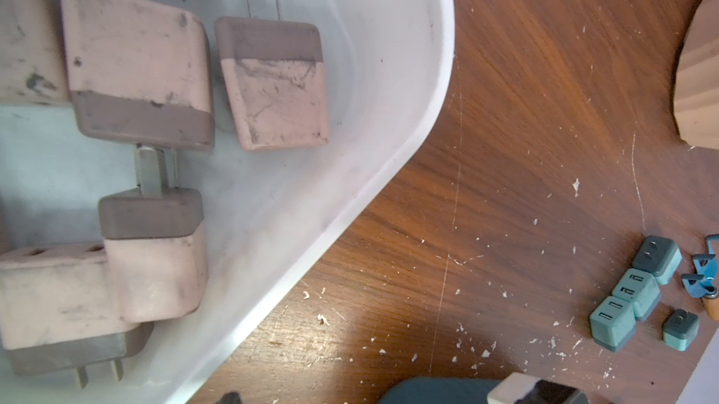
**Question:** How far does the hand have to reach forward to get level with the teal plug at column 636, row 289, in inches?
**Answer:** 7.5in

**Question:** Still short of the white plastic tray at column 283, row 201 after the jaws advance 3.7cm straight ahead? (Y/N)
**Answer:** Y

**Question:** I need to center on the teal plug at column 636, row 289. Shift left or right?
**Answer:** right

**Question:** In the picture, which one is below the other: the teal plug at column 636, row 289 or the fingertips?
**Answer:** the fingertips

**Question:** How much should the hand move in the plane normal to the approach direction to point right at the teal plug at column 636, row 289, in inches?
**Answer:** 11.5in right / 4.2in down

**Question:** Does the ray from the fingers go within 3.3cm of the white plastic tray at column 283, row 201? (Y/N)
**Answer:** N

